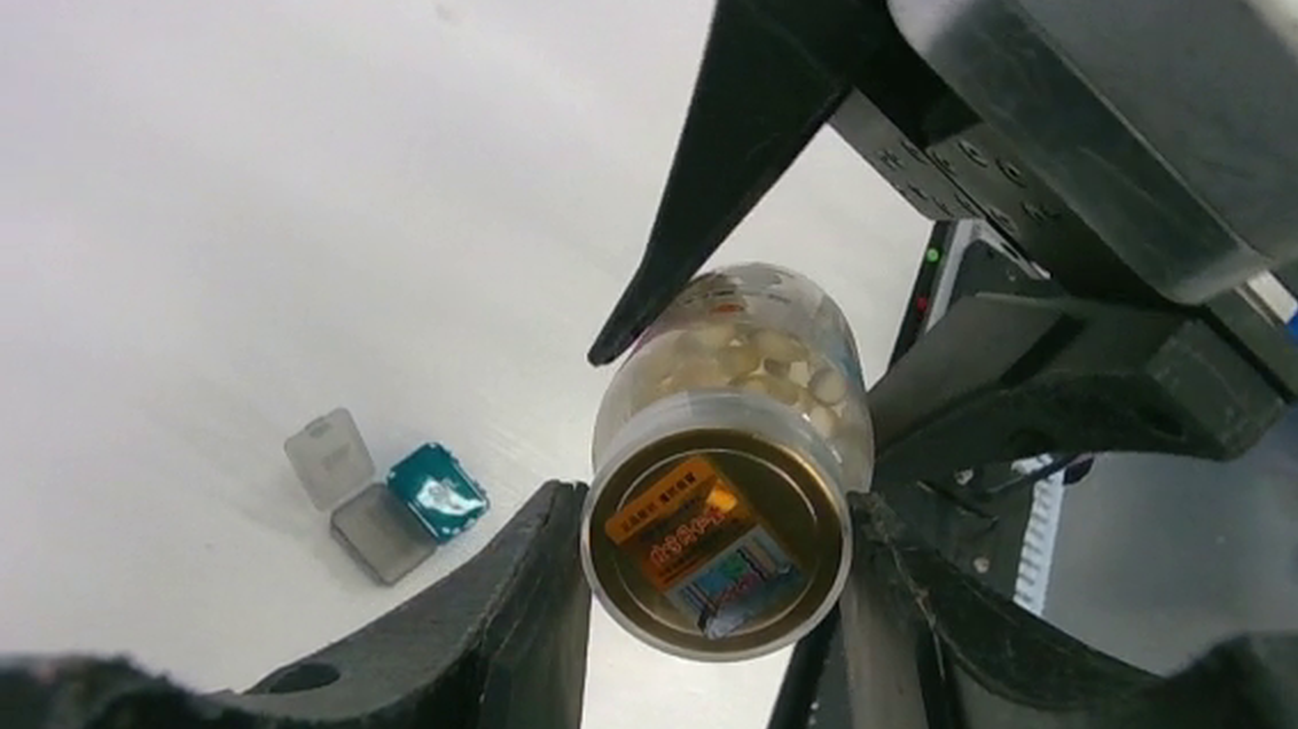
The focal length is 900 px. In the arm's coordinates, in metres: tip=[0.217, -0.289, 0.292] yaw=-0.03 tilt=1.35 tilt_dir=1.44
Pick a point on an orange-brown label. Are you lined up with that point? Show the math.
Orange-brown label: at (675, 526)
Spot straight below the gripper: (715, 504)
Gap right in the image ≈ -0.016 m
Gap up in the image ≈ -0.011 m
Image right, in the arm's axes = (cos(yaw), sin(yaw)) = (cos(-0.03), sin(-0.03)) = (1.000, -0.030)
Image up, in the arm's axes = (-sin(yaw), cos(yaw)) = (0.030, 1.000)
Move = gap right * image right + gap up * image up = -0.016 * (1.000, -0.030) + (-0.011) * (0.030, 1.000) = (-0.016, -0.011) m
Goal = tip + move = (0.217, -0.289) + (-0.016, -0.011) = (0.201, -0.300) m
Distance to move = sqrt((-0.016)^2 + (-0.011)^2) = 0.019 m
Lined up (within 0.02 m)? 0.019 < 0.02, so yes
